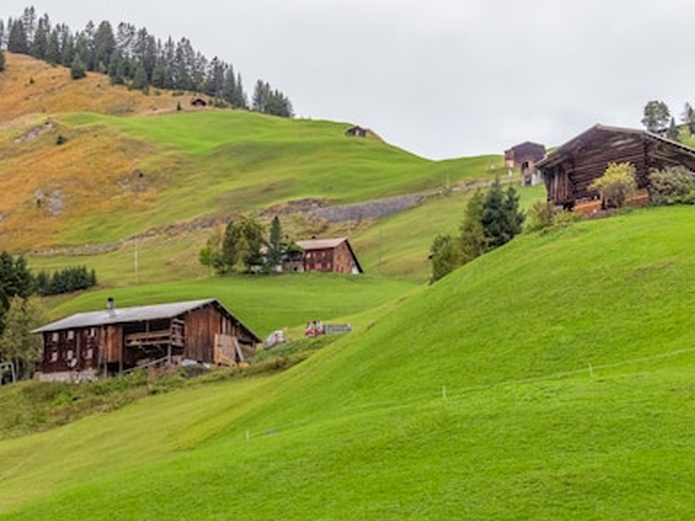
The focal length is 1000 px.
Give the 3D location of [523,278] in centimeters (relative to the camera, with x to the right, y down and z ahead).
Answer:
(811, 82, 4629)

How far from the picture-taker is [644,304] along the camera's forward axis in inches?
1520

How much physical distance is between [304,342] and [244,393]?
18030 millimetres

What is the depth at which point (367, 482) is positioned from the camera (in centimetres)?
2627

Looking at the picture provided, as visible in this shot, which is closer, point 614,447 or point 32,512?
point 614,447

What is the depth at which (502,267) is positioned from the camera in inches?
1981

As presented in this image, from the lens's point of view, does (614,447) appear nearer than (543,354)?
Yes

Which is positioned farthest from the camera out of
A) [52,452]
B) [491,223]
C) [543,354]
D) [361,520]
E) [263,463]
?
[491,223]

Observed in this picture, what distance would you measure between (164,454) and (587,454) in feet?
78.3

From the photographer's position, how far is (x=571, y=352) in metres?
36.3

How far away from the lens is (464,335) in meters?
42.1

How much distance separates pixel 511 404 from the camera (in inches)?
1149

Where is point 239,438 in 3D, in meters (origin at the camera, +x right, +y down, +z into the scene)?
(-4.40, 7.22, 40.66)

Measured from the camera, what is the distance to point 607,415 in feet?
86.2

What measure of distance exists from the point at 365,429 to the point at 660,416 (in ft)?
29.6

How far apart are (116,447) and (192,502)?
22.5 metres

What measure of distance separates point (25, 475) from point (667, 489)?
3587cm

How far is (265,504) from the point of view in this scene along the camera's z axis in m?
26.9

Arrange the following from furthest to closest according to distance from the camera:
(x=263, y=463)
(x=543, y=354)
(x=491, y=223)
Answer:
(x=491, y=223)
(x=543, y=354)
(x=263, y=463)

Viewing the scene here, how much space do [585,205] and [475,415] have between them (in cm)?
4090

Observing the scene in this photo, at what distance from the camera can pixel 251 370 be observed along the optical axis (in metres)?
65.5

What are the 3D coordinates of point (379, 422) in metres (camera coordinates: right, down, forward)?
(0.98, 4.98, 30.88)

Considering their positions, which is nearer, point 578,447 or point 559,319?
point 578,447
